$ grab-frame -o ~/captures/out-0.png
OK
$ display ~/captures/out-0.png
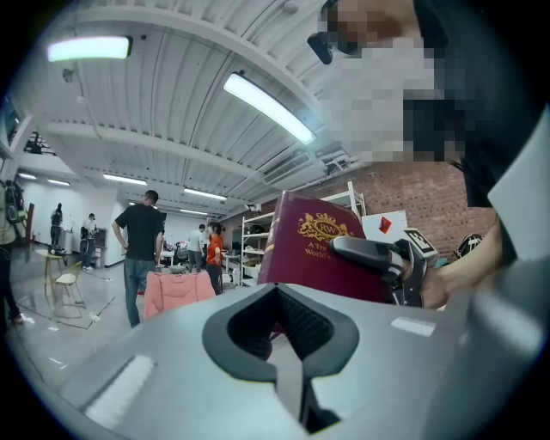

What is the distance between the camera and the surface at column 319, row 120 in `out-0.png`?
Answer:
~1.55 meters.
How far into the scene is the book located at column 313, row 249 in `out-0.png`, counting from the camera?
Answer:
~0.17 meters.
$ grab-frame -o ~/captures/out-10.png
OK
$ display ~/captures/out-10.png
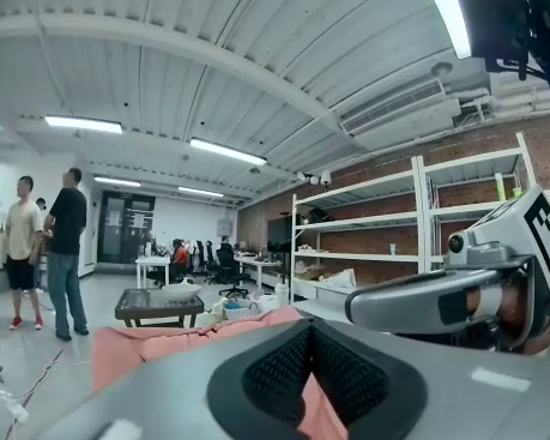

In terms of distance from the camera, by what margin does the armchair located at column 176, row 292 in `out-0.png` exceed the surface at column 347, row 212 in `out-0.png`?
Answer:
~0.73 meters.
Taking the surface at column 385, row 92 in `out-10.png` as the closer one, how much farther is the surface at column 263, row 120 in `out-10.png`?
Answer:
~0.94 meters.
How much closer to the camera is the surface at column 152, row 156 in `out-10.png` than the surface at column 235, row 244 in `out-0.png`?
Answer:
0.87 meters.
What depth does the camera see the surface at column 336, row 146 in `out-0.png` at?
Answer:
~2.01 meters.
